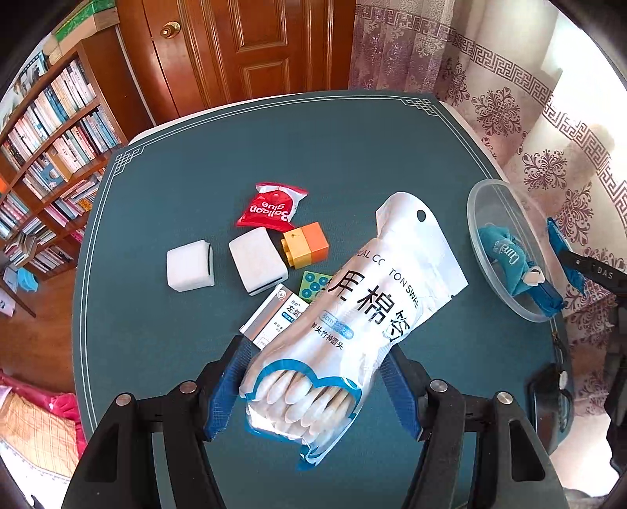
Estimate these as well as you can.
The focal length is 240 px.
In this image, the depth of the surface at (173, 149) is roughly 0.339 m.
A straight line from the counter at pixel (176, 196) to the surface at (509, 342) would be 0.503 m long.
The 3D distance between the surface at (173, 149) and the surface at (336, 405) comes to 0.462 m.
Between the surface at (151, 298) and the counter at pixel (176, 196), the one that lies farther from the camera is the counter at pixel (176, 196).
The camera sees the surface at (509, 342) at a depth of 0.228 m.
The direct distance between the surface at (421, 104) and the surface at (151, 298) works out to 0.610 m.
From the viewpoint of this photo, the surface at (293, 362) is 0.083 m away.
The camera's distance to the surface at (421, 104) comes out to 0.395 m.
